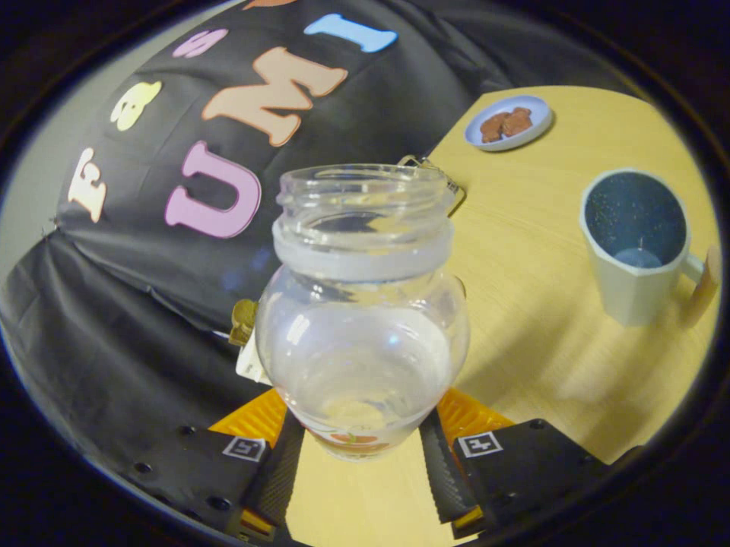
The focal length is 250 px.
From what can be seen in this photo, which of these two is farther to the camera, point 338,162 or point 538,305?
point 338,162

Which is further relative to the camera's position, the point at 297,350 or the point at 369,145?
the point at 369,145

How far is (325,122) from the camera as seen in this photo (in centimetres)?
53.5

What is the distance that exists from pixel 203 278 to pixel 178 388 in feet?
1.38

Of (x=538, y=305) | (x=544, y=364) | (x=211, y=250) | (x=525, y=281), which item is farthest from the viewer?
(x=211, y=250)

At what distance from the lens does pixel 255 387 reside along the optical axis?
0.69 metres

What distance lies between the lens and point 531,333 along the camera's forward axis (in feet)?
0.61

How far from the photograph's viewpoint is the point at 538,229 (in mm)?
226

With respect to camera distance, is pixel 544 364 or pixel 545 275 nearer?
pixel 544 364

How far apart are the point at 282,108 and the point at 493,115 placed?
1.670 feet

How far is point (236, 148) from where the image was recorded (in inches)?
20.55

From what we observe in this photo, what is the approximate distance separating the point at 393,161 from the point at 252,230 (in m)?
0.45

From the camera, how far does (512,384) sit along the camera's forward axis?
173mm

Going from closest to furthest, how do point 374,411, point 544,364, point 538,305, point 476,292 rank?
point 374,411
point 544,364
point 538,305
point 476,292

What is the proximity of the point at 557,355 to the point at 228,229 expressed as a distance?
0.77 m

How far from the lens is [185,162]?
0.50 metres

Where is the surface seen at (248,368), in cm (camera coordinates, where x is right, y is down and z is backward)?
(-20.0, 18.3, -36.4)

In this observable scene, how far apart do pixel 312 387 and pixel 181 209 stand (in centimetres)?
77.3

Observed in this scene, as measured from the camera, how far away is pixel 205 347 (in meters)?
0.68

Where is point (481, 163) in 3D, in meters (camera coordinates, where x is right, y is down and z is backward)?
(0.201, -0.220, -0.359)

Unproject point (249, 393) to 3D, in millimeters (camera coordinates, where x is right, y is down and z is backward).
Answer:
(-380, 446, -659)

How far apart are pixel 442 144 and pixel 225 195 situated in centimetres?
58.4

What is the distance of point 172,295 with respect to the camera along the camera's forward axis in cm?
68.2
